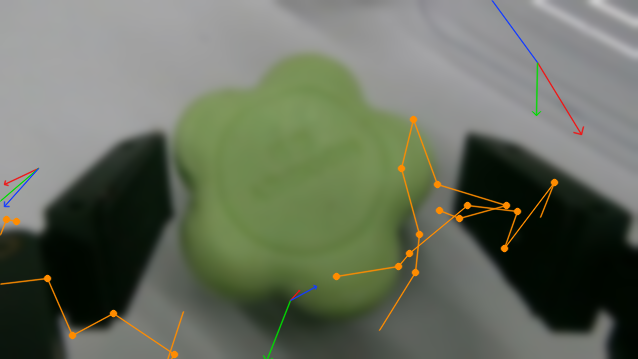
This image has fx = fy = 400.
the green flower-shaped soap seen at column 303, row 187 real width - 5.8 cm.
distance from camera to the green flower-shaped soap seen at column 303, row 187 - 8.6 cm.
